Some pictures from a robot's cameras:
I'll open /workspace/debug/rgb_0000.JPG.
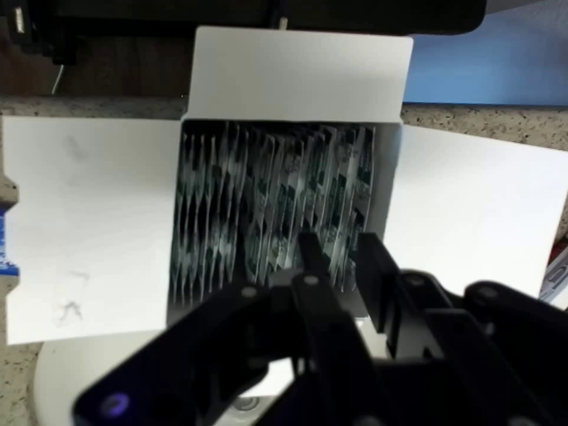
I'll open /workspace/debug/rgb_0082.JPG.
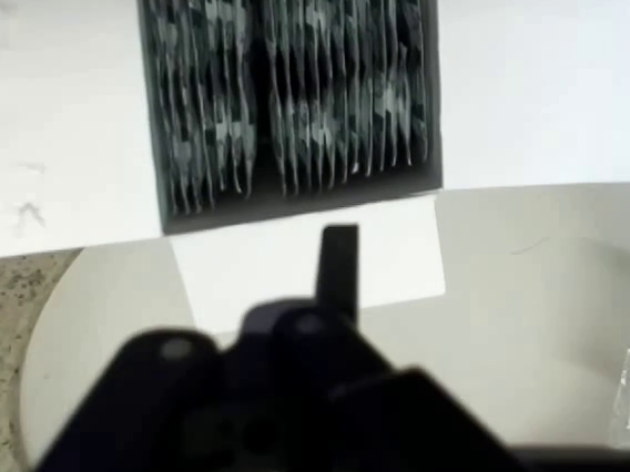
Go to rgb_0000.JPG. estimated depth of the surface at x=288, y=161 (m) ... 0.225
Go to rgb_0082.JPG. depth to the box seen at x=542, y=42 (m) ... 0.272
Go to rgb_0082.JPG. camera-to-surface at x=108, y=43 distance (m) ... 0.266
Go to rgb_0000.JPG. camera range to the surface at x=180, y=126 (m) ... 0.181
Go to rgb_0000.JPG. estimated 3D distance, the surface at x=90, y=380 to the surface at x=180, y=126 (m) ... 0.290
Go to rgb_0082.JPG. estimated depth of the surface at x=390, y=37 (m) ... 0.304
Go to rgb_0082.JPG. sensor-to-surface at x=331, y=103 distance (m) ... 0.309
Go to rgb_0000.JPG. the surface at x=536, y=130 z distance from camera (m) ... 0.396
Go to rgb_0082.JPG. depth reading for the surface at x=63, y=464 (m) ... 0.096
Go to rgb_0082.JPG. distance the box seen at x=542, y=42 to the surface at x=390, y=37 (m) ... 0.060
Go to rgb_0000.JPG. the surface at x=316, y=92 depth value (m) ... 0.189
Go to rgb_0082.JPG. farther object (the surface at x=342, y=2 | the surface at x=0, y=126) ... surface at x=342, y=2
